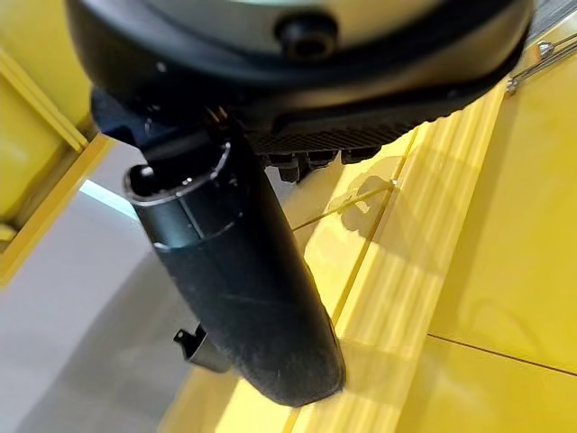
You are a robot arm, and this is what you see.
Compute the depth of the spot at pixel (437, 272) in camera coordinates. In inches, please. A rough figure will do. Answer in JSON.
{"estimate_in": 5}

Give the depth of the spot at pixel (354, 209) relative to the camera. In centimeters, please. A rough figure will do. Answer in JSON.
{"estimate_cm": 18}

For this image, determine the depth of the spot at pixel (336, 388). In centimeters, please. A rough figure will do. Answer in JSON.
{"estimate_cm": 10}

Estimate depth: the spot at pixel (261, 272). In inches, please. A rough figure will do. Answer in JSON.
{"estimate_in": 2}

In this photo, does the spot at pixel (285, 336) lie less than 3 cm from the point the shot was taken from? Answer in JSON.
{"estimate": false}

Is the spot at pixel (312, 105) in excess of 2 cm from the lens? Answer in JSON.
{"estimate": true}

